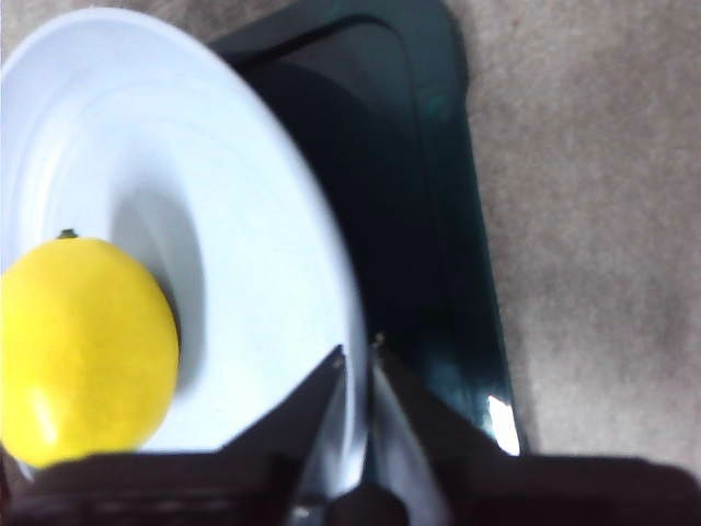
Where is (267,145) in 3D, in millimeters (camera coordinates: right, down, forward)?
(-25, -32, 136)

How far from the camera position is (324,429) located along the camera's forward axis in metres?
0.10

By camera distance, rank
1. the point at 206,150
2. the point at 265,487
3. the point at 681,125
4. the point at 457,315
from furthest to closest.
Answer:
the point at 206,150, the point at 457,315, the point at 681,125, the point at 265,487

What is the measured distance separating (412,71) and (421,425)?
88 millimetres

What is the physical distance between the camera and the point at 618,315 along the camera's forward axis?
0.12 metres

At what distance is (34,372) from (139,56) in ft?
0.32

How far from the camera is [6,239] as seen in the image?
0.21 metres

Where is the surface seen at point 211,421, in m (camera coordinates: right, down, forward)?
(-0.054, 0.058, 0.180)

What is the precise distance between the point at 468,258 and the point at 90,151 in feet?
0.49

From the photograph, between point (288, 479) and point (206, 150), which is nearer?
point (288, 479)

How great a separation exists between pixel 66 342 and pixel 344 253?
0.09 meters

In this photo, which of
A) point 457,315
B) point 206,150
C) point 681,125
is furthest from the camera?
point 206,150

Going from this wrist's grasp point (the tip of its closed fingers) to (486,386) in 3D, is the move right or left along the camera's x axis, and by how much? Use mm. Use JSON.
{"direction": "right", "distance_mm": 33}

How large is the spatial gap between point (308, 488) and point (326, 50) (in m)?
0.11

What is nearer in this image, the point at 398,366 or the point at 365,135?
the point at 398,366

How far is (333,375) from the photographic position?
0.11 metres

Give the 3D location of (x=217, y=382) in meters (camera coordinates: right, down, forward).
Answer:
(-0.050, 0.043, 0.175)

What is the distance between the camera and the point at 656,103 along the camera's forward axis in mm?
110

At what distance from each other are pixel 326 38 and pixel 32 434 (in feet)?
0.46

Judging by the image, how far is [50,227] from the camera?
209 millimetres

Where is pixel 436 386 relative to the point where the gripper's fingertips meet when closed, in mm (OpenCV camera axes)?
(21, 6, 17)

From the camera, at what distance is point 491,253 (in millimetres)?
131

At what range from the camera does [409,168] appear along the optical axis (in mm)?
134

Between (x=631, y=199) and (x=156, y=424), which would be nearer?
(x=631, y=199)

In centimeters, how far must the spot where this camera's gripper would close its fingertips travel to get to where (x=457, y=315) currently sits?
3.1

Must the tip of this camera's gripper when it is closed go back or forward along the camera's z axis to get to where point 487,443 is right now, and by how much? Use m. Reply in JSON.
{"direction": "back", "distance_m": 0.039}

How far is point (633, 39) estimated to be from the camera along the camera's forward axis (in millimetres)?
110
